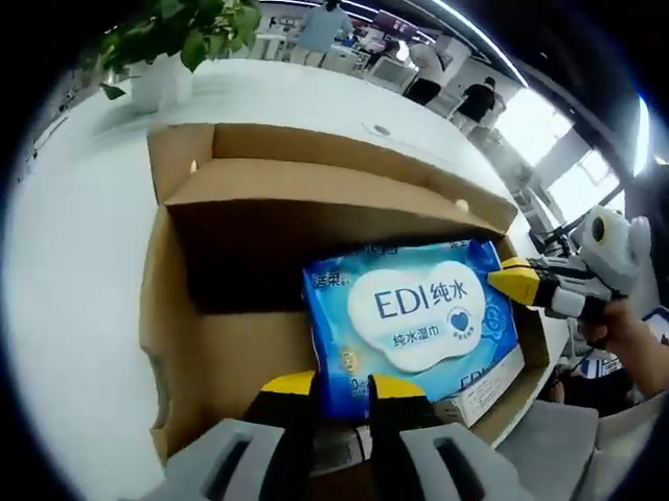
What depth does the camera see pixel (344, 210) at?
Around 11.5 cm

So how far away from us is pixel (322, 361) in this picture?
Around 11.9 cm

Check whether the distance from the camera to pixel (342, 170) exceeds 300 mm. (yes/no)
No

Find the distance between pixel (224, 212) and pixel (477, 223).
Around 19.7 cm

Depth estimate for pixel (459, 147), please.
Around 62.5 cm

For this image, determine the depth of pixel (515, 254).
Around 18.5 cm

